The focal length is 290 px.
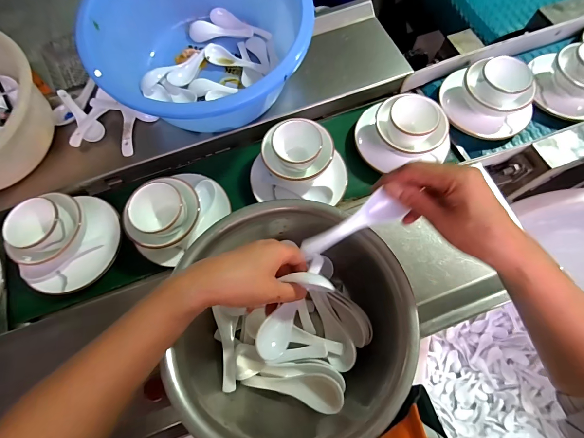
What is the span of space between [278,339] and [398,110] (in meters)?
0.400

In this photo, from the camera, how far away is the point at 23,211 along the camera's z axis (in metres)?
0.423

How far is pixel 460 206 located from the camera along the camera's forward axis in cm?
23.9

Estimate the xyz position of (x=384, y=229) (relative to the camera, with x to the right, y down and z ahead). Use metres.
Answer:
(0.133, 0.015, 0.421)

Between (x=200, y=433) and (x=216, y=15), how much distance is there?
61.9cm

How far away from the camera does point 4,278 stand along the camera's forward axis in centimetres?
44.3

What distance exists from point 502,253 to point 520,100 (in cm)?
39.2

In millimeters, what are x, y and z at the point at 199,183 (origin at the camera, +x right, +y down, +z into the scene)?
(-147, -56, 468)

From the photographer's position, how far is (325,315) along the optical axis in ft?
1.170

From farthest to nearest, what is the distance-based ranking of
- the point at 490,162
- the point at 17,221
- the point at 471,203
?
the point at 490,162 → the point at 17,221 → the point at 471,203

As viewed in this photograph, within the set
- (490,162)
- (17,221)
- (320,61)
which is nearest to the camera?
(17,221)

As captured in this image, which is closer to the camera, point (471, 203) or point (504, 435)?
point (471, 203)

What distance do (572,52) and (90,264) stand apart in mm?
848

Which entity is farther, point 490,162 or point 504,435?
point 504,435

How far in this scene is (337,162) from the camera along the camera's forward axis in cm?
48.4

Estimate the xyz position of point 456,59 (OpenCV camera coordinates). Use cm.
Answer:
(29.8, -28.9, 53.0)

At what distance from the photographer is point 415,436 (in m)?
0.216

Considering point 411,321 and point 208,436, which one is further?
point 411,321

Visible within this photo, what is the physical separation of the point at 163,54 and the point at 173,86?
0.079 meters

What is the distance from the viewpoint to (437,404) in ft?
3.316

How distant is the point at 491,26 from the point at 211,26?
566 millimetres

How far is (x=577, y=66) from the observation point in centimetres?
47.9

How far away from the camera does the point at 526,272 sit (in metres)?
0.237
